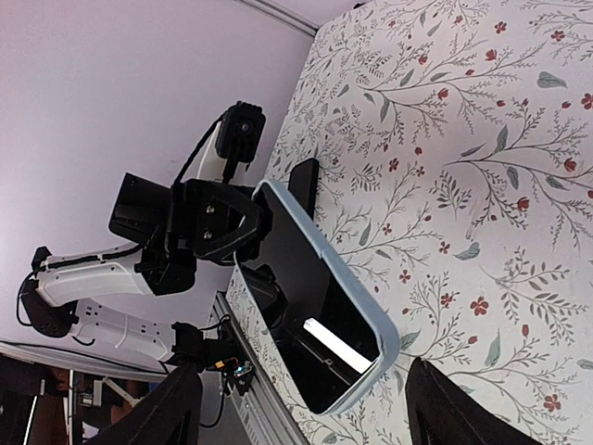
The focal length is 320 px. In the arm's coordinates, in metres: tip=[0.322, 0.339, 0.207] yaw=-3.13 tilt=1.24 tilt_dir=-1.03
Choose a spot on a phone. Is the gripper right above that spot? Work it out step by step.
Phone: pixel (336, 340)
Where the gripper would land: (516, 354)
Error right in the picture ≈ -0.033 m
Error up in the picture ≈ 0.020 m
Picture right, in the arm's axes = (cos(yaw), sin(yaw)) = (cos(-3.13), sin(-3.13)) = (-1.000, -0.012)
Picture up, in the arm's axes = (-sin(yaw), cos(yaw)) = (0.012, -1.000)
Move = error right × picture right + error up × picture up = -0.033 × (-1.000, -0.012) + 0.020 × (0.012, -1.000) = (0.033, -0.020) m
Target = tip + move = (0.322, 0.339) + (0.033, -0.020) = (0.355, 0.319) m
Length of the move = √(0.033² + (-0.020)²) = 0.039 m
Lined up (within 0.02 m)? 0.039 ≥ 0.02, so no
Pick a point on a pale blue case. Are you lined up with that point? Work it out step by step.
Pale blue case: pixel (382, 324)
Where the gripper would land: (516, 354)
Error right in the picture ≈ -0.006 m
Error up in the picture ≈ 0.024 m
Picture right, in the arm's axes = (cos(yaw), sin(yaw)) = (cos(-3.13), sin(-3.13)) = (-1.000, -0.012)
Picture up, in the arm's axes = (-sin(yaw), cos(yaw)) = (0.012, -1.000)
Move = error right × picture right + error up × picture up = -0.006 × (-1.000, -0.012) + 0.024 × (0.012, -1.000) = (0.006, -0.024) m
Target = tip + move = (0.322, 0.339) + (0.006, -0.024) = (0.328, 0.315) m
Length of the move = √(0.006² + (-0.024)²) = 0.025 m
Lined up (within 0.02 m)? 0.025 ≥ 0.02, so no
